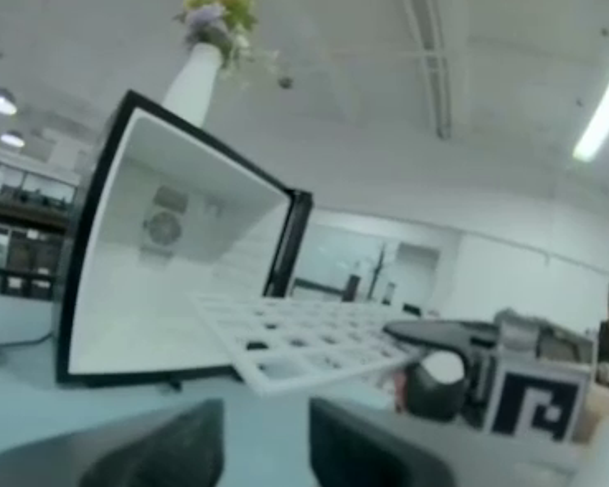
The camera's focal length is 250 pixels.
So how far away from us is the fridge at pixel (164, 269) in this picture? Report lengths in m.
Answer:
0.55
